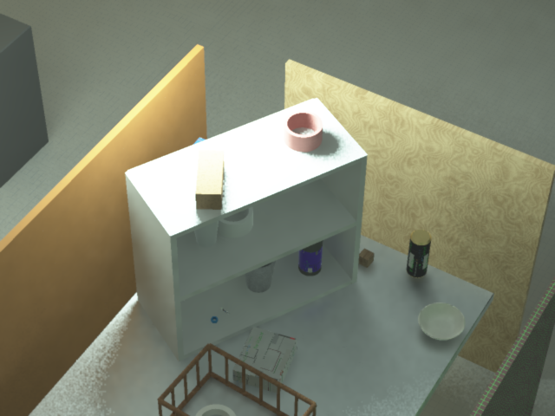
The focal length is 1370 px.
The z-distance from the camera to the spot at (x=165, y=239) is 10.0 ft.
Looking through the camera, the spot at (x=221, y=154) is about 10.2 ft away.
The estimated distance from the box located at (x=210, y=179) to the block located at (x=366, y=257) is 2.1 ft.
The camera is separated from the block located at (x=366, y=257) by 11.6 ft.
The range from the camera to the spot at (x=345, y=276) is 11.5 ft.
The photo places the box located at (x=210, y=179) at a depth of 10.0 ft.
